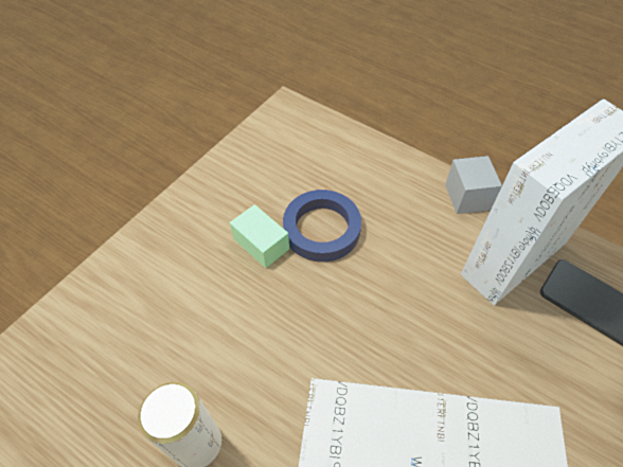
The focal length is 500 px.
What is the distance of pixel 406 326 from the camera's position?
633 mm

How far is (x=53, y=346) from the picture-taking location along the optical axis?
0.627m

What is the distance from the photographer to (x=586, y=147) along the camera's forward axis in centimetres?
49.9

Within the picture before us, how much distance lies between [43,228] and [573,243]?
148.0cm

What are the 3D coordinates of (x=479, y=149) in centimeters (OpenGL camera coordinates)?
(61.1, 30.4, -175.9)

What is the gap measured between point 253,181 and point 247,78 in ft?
4.356

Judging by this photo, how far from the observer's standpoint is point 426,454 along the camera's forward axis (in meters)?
0.546

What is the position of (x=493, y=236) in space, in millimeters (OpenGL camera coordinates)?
(217, -4, -575)

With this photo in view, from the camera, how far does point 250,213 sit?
68.8 cm

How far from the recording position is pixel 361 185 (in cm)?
76.8

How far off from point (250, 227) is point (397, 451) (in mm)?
333

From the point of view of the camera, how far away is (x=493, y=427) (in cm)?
56.0

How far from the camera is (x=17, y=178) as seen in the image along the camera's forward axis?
1.691 m

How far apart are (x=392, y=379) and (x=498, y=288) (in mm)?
178

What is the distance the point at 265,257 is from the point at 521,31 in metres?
2.058

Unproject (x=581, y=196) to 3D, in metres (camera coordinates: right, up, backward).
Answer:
(0.292, 0.040, -0.516)

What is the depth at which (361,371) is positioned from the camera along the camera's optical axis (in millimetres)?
602
